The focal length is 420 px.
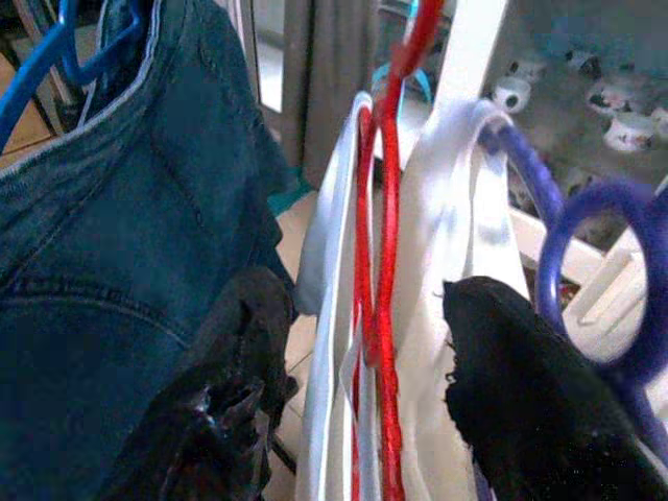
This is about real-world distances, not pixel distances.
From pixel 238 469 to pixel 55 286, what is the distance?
0.140 meters

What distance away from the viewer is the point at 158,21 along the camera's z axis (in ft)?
0.659

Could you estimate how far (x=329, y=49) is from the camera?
1066 millimetres

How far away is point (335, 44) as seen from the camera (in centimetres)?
105.0

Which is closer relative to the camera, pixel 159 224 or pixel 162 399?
pixel 162 399

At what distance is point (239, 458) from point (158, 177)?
8.48 inches

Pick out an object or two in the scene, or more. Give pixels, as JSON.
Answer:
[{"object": "red hanger", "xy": [378, 260]}]

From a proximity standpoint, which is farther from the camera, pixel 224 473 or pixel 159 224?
pixel 159 224

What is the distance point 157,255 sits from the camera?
24.5cm

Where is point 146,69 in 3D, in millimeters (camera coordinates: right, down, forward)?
(-82, -78, 186)

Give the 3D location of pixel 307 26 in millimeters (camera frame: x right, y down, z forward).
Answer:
(-64, -559, 1074)

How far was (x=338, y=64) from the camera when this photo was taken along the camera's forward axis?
1.083 meters

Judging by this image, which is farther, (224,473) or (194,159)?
(194,159)

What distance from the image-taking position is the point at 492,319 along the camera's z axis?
0.078 metres

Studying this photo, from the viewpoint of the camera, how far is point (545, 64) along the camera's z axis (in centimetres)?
64.6

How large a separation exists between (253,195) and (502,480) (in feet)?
1.169

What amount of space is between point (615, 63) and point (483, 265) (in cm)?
61.0

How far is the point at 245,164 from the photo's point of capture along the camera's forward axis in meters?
0.382
